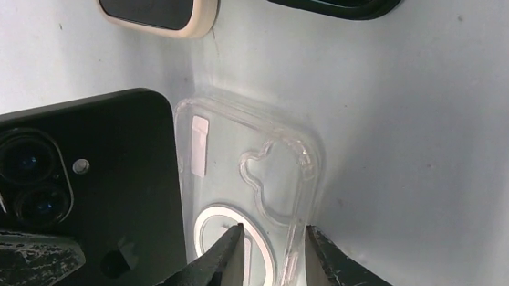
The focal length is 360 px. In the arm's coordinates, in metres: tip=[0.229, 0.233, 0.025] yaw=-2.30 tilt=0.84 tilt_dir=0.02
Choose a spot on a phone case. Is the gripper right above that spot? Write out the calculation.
Phone case: pixel (167, 3)
Spot straight below the gripper: (287, 226)
Gap right in the image ≈ -0.050 m
Gap up in the image ≈ 0.092 m
Image right, in the arm's axes = (cos(yaw), sin(yaw)) = (cos(-2.30), sin(-2.30)) = (-0.666, -0.746)
Image up, in the arm's axes = (-sin(yaw), cos(yaw)) = (0.746, -0.666)
Move = gap right * image right + gap up * image up = -0.050 * (-0.666, -0.746) + 0.092 * (0.746, -0.666) = (0.102, -0.024) m
Goal = tip + move = (0.229, 0.233) + (0.102, -0.024) = (0.331, 0.209) m
Distance to move = sqrt(0.102^2 + (-0.024)^2) = 0.105 m
Lined up (within 0.02 m)? 0.105 >= 0.02, so no
